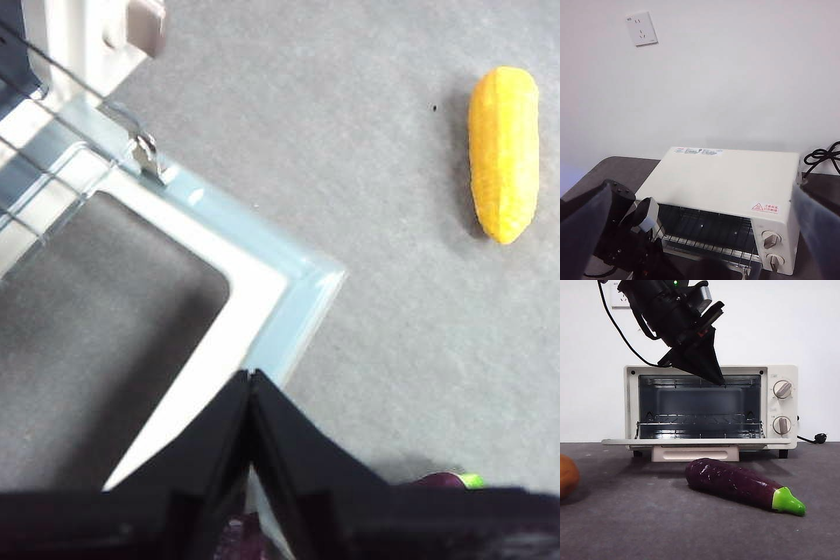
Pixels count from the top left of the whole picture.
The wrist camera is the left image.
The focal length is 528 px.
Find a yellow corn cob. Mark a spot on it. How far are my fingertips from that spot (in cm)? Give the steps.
Where the fingertips would meet: at (253, 408), depth ≈ 12.3 cm
Yellow corn cob: at (506, 153), depth ≈ 34.9 cm
Ahead = object depth - fingertip depth = 34.9 - 12.3 = 22.6 cm
Right of the fingertips ≈ 16.7 cm
Down from the fingertips ≈ -11.3 cm
Distance = √(ahead² + right² + down²) = √(22.6² + 16.7² + (-11.3)²) = 30.3 cm
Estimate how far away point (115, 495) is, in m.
0.057
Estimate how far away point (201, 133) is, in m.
0.334
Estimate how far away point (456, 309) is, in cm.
34.3
